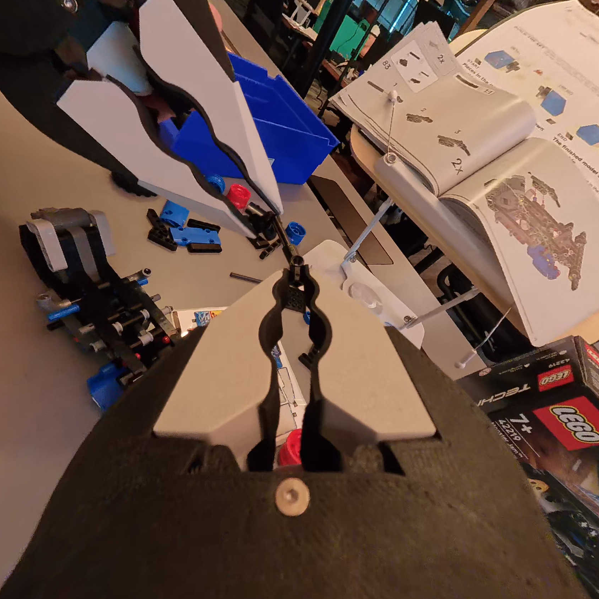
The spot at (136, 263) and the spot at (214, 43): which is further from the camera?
the spot at (136, 263)
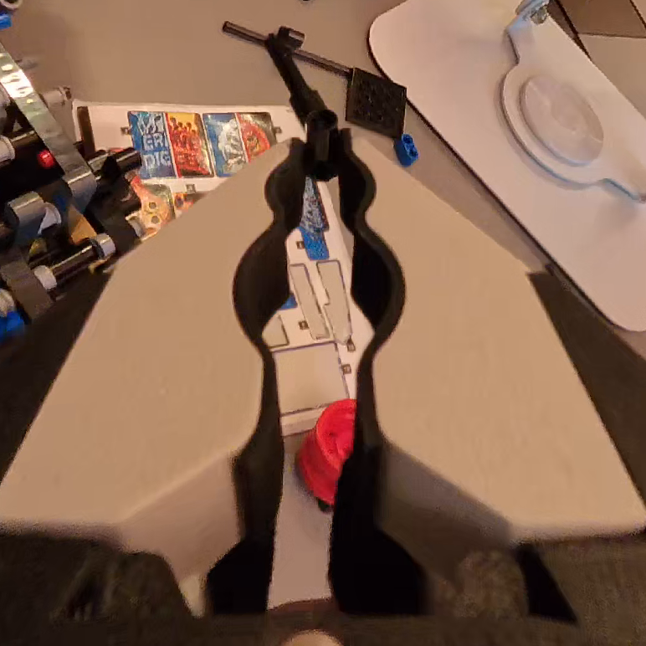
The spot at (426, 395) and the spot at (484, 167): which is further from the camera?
the spot at (484, 167)
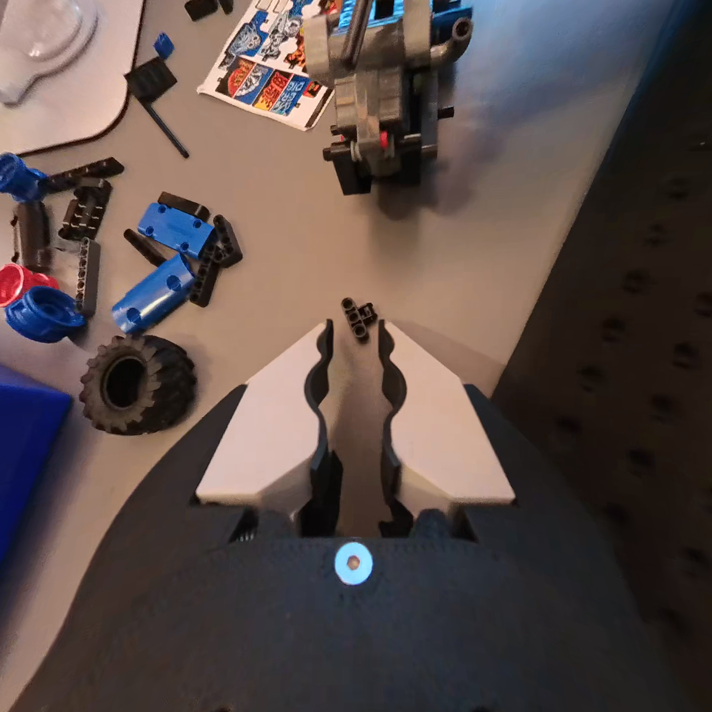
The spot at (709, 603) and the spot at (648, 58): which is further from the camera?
the spot at (648, 58)
